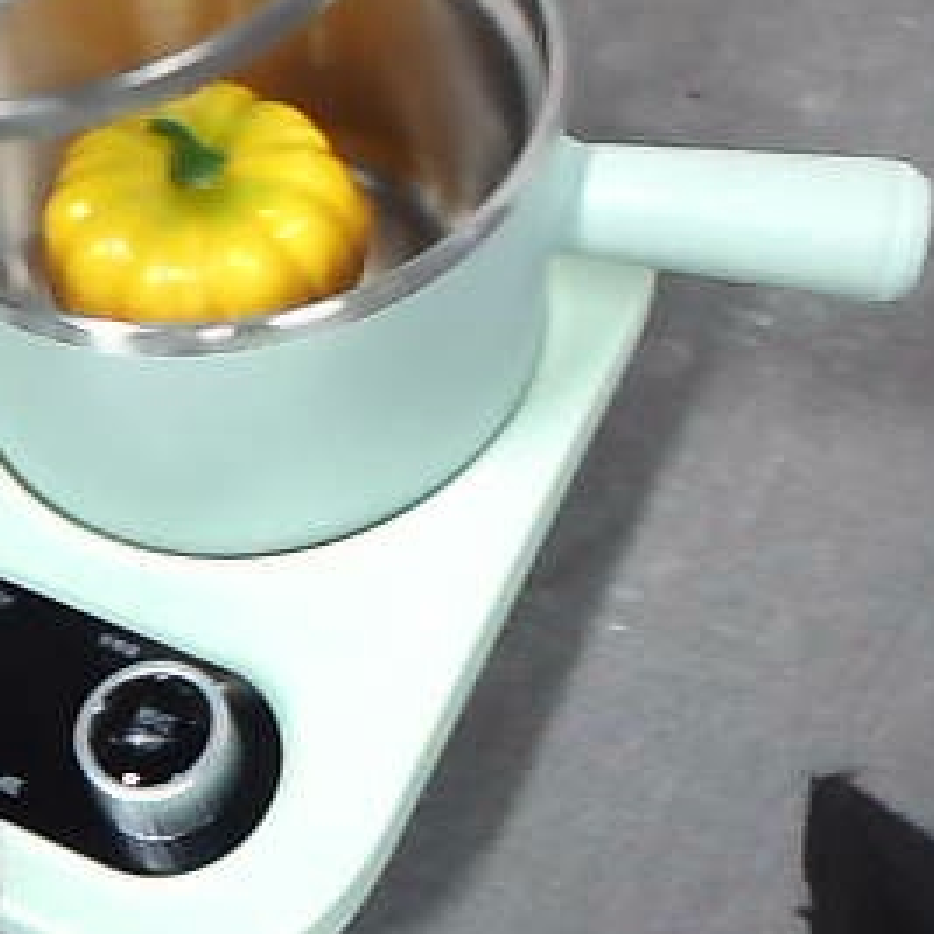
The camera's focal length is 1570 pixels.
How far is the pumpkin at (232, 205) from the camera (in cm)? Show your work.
Physical size ~ 7.6 cm
Edge pixels: (51, 273), (346, 163)
Apparent size = sqrt((346 - 51)**2 + (273 - 163)**2) = 315 px
Distance = focal length * physical size / apparent size = 1570 * 7.6 / 315 = 37.9 cm
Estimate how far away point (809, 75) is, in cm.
54.1
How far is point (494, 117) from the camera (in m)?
0.36
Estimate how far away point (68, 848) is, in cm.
33.7
